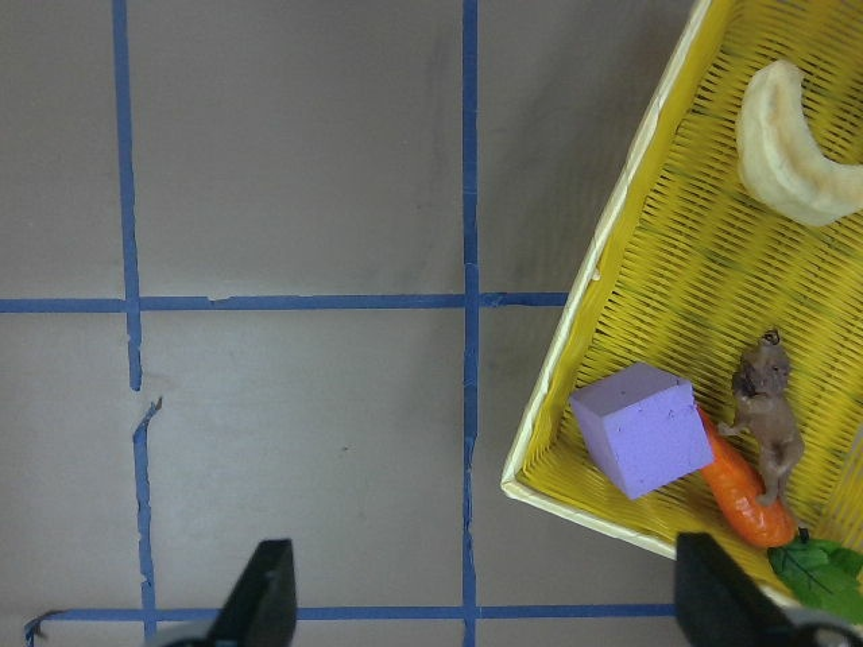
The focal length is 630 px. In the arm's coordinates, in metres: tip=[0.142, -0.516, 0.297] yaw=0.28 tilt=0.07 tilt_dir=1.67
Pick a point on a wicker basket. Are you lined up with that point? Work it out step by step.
Wicker basket: pixel (693, 268)
Going straight down, the gripper lands at: (450, 388)
Offset right in the image ≈ 0.174 m
Offset up in the image ≈ 0.083 m
Image right, in the arm's axes = (cos(yaw), sin(yaw)) = (cos(0.28), sin(0.28)) = (0.961, 0.276)
Image up, in the arm's axes = (-sin(yaw), cos(yaw)) = (-0.276, 0.961)
Move = offset right * image right + offset up * image up = 0.174 * (0.961, 0.276) + 0.083 * (-0.276, 0.961) = (0.144, 0.128) m
New position = tip + move = (0.142, -0.516) + (0.144, 0.128) = (0.286, -0.388) m
Distance to move = sqrt(0.144^2 + 0.128^2) = 0.193 m
Lined up (within 0.02 m)? 0.193 >= 0.02, so no
